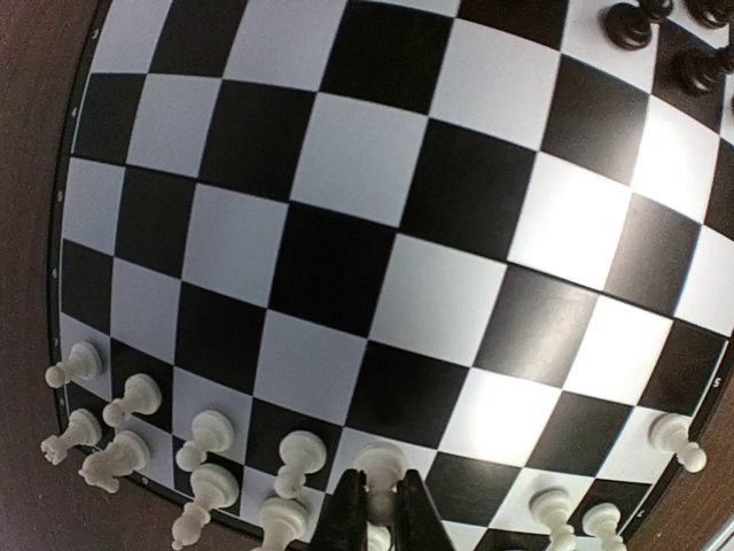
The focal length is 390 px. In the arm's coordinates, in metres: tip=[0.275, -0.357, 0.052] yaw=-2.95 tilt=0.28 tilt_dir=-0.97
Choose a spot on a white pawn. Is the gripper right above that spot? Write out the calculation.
White pawn: pixel (141, 398)
Spot straight below the gripper: (381, 487)
Offset right in the picture ≈ -0.089 m
Offset up in the picture ≈ 0.009 m
Picture right, in the arm's axes = (cos(yaw), sin(yaw)) = (cos(-2.95), sin(-2.95)) = (-0.982, -0.190)
Picture up, in the arm's axes = (-sin(yaw), cos(yaw)) = (0.190, -0.982)
Move = offset right × picture right + offset up × picture up = -0.089 × (-0.982, -0.190) + 0.009 × (0.190, -0.982) = (0.089, 0.008) m
Goal = tip + move = (0.275, -0.357) + (0.089, 0.008) = (0.364, -0.349) m
Distance to move = √(0.089² + 0.008²) = 0.089 m
Lined up (within 0.02 m)? 0.089 ≥ 0.02, so no
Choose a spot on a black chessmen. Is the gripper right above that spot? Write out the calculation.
Black chessmen: pixel (627, 23)
Spot straight below the gripper: (381, 487)
Offset right in the picture ≈ 0.069 m
Offset up in the picture ≈ 0.129 m
Picture right, in the arm's axes = (cos(yaw), sin(yaw)) = (cos(-2.95), sin(-2.95)) = (-0.982, -0.190)
Picture up, in the arm's axes = (-sin(yaw), cos(yaw)) = (0.190, -0.982)
Move = offset right × picture right + offset up × picture up = 0.069 × (-0.982, -0.190) + 0.129 × (0.190, -0.982) = (-0.043, -0.140) m
Goal = tip + move = (0.275, -0.357) + (-0.043, -0.140) = (0.232, -0.497) m
Distance to move = √((-0.043)² + (-0.140)²) = 0.146 m
Lined up (within 0.02 m)? 0.146 ≥ 0.02, so no
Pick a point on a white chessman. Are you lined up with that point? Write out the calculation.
White chessman: pixel (126, 454)
Spot straight below the gripper: (381, 487)
Offset right in the picture ≈ -0.103 m
Offset up in the picture ≈ -0.018 m (measured in the arm's xy plane; from this camera angle, the point appears above the landing spot)
Picture right, in the arm's axes = (cos(yaw), sin(yaw)) = (cos(-2.95), sin(-2.95)) = (-0.982, -0.190)
Picture up, in the arm's axes = (-sin(yaw), cos(yaw)) = (0.190, -0.982)
Move = offset right × picture right + offset up × picture up = -0.103 × (-0.982, -0.190) + (-0.018) × (0.190, -0.982) = (0.098, 0.037) m
Goal = tip + move = (0.275, -0.357) + (0.098, 0.037) = (0.373, -0.320) m
Distance to move = √(0.098² + 0.037²) = 0.105 m
Lined up (within 0.02 m)? 0.105 ≥ 0.02, so no
